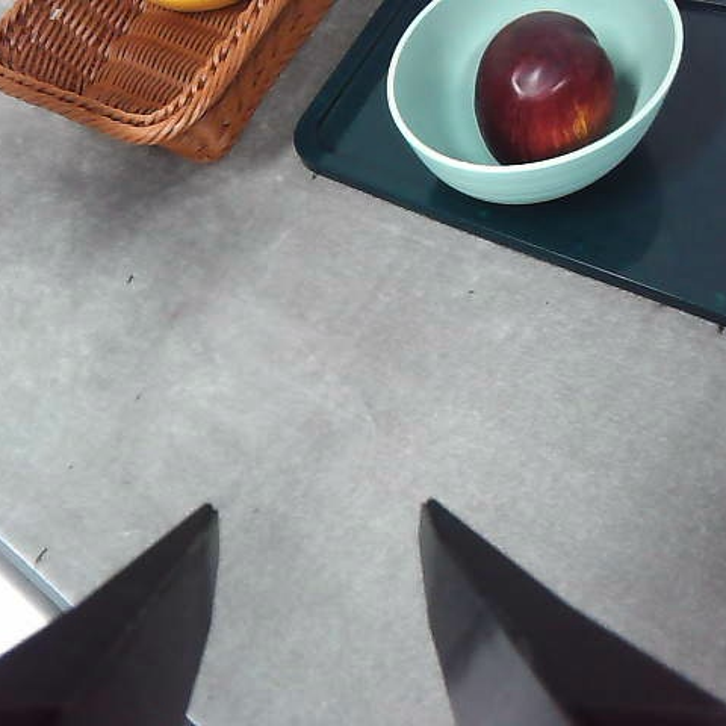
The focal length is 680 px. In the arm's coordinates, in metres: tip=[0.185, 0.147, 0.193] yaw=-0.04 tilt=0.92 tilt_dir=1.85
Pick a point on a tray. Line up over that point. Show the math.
Tray: at (713, 227)
Going straight down, the gripper lands at: (481, 633)
Offset right in the picture ≈ 0.115 m
Offset up in the picture ≈ 0.160 m
Picture right, in the arm's axes = (cos(yaw), sin(yaw)) = (cos(-0.04), sin(-0.04)) = (0.999, -0.040)
Picture up, in the arm's axes = (-sin(yaw), cos(yaw)) = (0.040, 0.999)
Move = offset right × picture right + offset up × picture up = 0.115 × (0.999, -0.040) + 0.160 × (0.040, 0.999) = (0.121, 0.155) m
Target = tip + move = (0.185, 0.147) + (0.121, 0.155) = (0.306, 0.302) m
Length of the move = √(0.121² + 0.155²) = 0.197 m
Already lined up (within 0.02 m)? 0.197 ≥ 0.02, so no
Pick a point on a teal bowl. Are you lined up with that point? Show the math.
Teal bowl: at (531, 173)
Going straight down, the gripper lands at: (481, 633)
Offset right in the picture ≈ 0.046 m
Offset up in the picture ≈ 0.162 m
Picture right, in the arm's axes = (cos(yaw), sin(yaw)) = (cos(-0.04), sin(-0.04)) = (0.999, -0.040)
Picture up, in the arm's axes = (-sin(yaw), cos(yaw)) = (0.040, 0.999)
Move = offset right × picture right + offset up × picture up = 0.046 × (0.999, -0.040) + 0.162 × (0.040, 0.999) = (0.052, 0.160) m
Target = tip + move = (0.185, 0.147) + (0.052, 0.160) = (0.237, 0.307) m
Length of the move = √(0.052² + 0.160²) = 0.168 m
Lined up (within 0.02 m)? 0.168 ≥ 0.02, so no
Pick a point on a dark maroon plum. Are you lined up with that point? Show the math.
Dark maroon plum: at (545, 85)
Going straight down, the gripper lands at: (481, 633)
Offset right in the picture ≈ 0.057 m
Offset up in the picture ≈ 0.204 m
Picture right, in the arm's axes = (cos(yaw), sin(yaw)) = (cos(-0.04), sin(-0.04)) = (0.999, -0.040)
Picture up, in the arm's axes = (-sin(yaw), cos(yaw)) = (0.040, 0.999)
Move = offset right × picture right + offset up × picture up = 0.057 × (0.999, -0.040) + 0.204 × (0.040, 0.999) = (0.065, 0.202) m
Target = tip + move = (0.185, 0.147) + (0.065, 0.202) = (0.250, 0.349) m
Length of the move = √(0.065² + 0.202²) = 0.212 m
Lined up (within 0.02 m)? 0.212 ≥ 0.02, so no
